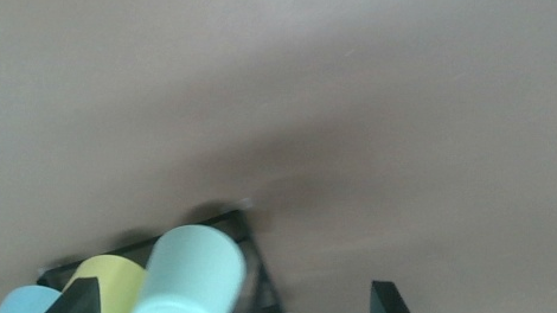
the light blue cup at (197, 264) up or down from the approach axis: down
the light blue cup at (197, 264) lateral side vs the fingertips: left
